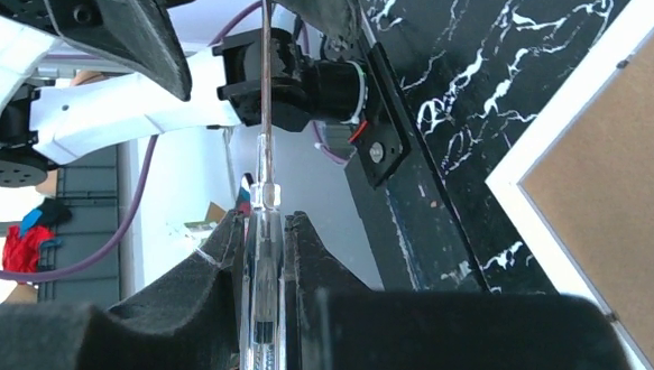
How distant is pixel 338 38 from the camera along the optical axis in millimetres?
163

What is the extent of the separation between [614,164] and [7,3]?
349 mm

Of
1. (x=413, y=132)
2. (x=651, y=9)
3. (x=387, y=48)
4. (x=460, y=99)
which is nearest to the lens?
(x=651, y=9)

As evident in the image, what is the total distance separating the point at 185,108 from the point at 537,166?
0.30 meters

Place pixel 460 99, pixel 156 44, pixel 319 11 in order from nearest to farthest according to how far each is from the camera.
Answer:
pixel 156 44, pixel 319 11, pixel 460 99

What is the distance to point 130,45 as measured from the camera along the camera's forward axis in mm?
161

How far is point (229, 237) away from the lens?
0.372 ft

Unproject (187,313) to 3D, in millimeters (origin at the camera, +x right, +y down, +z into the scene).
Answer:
(-19, 18, 67)

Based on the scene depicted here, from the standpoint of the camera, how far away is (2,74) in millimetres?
333

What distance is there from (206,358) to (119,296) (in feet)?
7.91

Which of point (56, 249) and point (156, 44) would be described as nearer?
point (156, 44)

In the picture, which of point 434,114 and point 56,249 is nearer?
point 434,114

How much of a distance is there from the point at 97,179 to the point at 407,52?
2.35 meters

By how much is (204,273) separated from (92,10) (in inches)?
5.17

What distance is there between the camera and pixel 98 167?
8.079 ft

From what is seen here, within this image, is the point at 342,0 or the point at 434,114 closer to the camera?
the point at 342,0

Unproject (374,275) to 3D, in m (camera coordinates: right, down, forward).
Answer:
(0.047, 0.091, 0.501)

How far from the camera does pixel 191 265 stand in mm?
96

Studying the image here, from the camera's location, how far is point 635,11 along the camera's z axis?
0.771 feet

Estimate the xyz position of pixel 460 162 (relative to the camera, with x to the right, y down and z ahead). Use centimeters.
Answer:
(10.2, -1.8, 38.3)

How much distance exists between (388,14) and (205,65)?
0.598ft

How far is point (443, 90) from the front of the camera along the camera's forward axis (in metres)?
0.40

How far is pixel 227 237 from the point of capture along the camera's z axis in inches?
4.47
